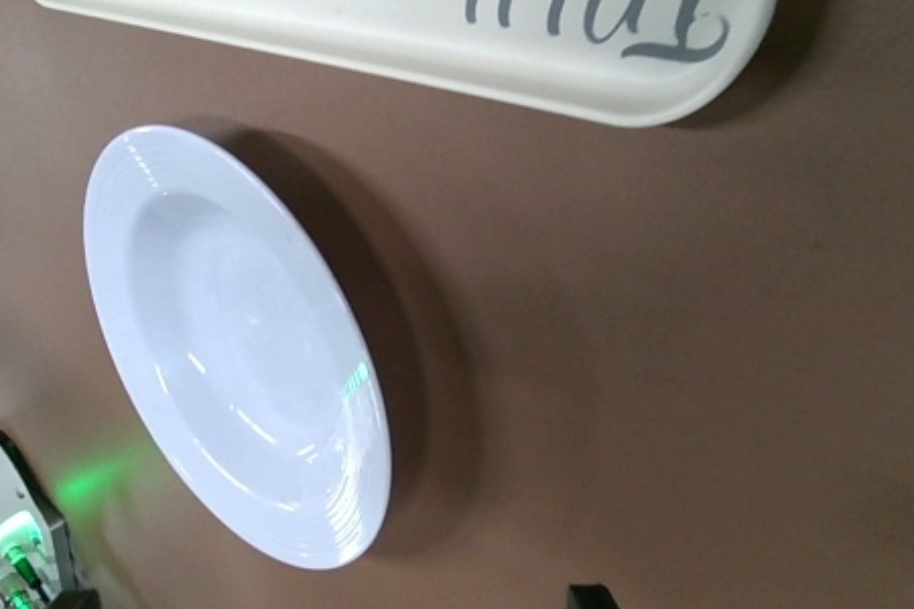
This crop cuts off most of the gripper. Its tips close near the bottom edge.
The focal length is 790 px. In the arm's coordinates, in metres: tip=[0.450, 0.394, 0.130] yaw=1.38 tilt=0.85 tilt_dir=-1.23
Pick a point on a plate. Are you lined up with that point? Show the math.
Plate: at (232, 340)
Going straight down, the gripper lands at: (639, 356)
Error right in the image ≈ -0.206 m
Error up in the image ≈ -0.072 m, after correcting for the viewing angle (in raw pixels, the point is above the landing spot)
Image right, in the arm's axes = (cos(yaw), sin(yaw)) = (cos(1.38), sin(1.38)) = (0.190, 0.982)
Image up, in the arm's axes = (-sin(yaw), cos(yaw)) = (-0.982, 0.190)
Move = error right * image right + error up * image up = -0.206 * (0.190, 0.982) + (-0.072) * (-0.982, 0.190) = (0.032, -0.216) m
Target = tip + move = (0.450, 0.394) + (0.032, -0.216) = (0.482, 0.178) m
Distance to move = sqrt(0.032^2 + (-0.216)^2) = 0.218 m
Lined up (within 0.02 m)? 0.218 >= 0.02, so no
